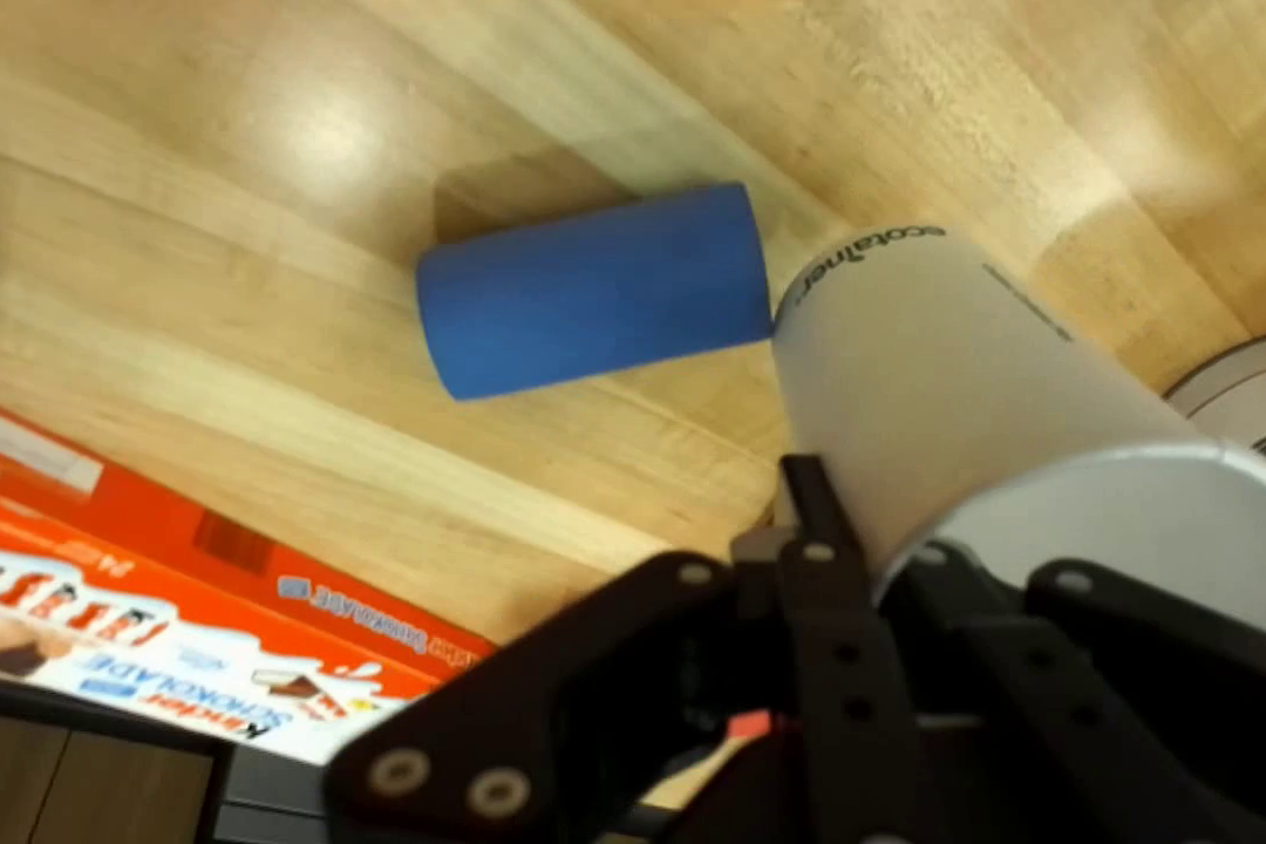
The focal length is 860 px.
In the wrist camera's frame, what's the left/right, up/down and forward/back translation from the blue block at column 617, row 288 to the paper cup at column 996, row 443? A rough figure will do.
Answer: right: 59 mm; down: 31 mm; back: 56 mm
Assess: is the blue block at column 617, row 288 too wide for a finger spread of 20 mm? True or false?
Answer: true
